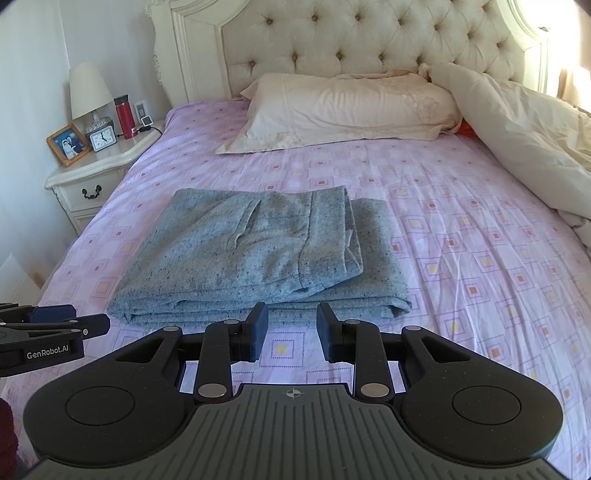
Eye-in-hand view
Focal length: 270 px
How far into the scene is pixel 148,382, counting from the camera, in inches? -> roughly 2.2 in
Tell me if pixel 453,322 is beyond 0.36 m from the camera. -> no
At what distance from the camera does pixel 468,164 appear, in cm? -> roughly 52.7 cm
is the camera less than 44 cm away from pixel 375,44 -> no
